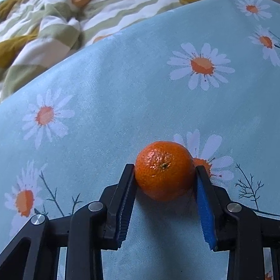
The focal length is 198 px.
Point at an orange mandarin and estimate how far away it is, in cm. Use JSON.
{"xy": [164, 174], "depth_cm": 10.0}
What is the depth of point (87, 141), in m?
0.140
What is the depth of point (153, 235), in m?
0.112
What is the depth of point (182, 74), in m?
0.170
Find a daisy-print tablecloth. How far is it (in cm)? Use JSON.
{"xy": [119, 91], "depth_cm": 16.1}
